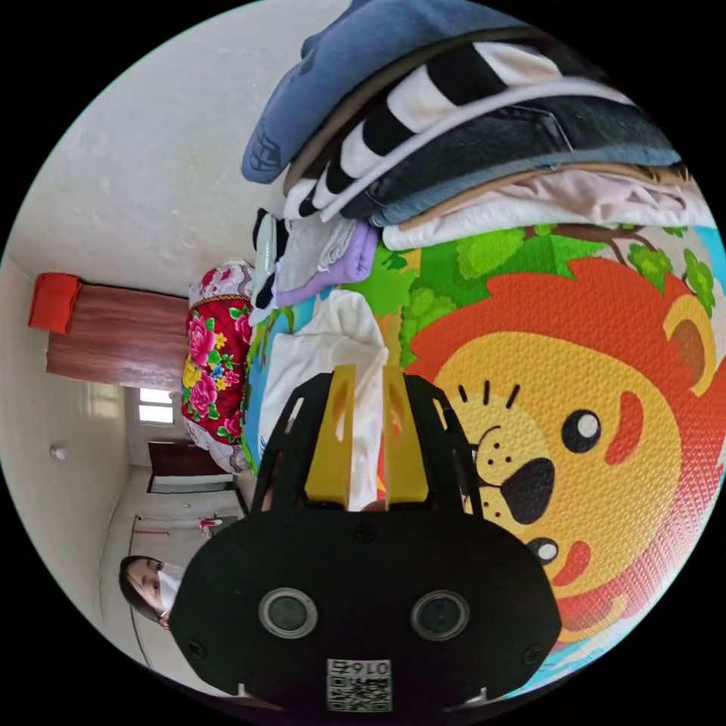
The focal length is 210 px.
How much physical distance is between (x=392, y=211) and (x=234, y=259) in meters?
1.217

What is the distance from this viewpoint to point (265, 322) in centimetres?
88.8

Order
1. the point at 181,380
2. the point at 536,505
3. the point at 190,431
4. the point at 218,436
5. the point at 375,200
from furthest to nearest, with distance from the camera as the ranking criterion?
the point at 181,380, the point at 190,431, the point at 218,436, the point at 375,200, the point at 536,505

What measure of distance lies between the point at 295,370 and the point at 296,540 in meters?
0.425

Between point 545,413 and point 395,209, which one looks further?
point 395,209

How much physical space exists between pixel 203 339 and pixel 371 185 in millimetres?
1303

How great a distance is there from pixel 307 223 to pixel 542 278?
634 millimetres

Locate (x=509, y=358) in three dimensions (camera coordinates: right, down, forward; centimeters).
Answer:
(14.1, -1.2, 18.0)

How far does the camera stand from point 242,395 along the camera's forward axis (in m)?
1.050

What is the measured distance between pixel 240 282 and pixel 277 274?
0.577 meters

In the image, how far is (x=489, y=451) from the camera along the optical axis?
0.597 ft

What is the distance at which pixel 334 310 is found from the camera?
1.153 feet

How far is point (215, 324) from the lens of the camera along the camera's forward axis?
1.004 m

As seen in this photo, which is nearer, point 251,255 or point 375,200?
point 375,200

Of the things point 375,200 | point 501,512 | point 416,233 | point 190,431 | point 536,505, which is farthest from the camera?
point 190,431

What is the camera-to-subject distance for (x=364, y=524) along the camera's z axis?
4.7cm

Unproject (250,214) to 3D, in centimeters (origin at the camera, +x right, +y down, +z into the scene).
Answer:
(-49.2, -66.6, 68.7)

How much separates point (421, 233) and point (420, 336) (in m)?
0.146

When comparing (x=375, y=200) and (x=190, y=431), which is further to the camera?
(x=190, y=431)

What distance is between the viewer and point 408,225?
0.834 feet

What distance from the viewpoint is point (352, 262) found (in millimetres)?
345

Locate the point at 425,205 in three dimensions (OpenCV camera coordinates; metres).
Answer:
(0.072, -0.200, 0.207)

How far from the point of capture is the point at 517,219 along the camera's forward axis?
0.160 meters
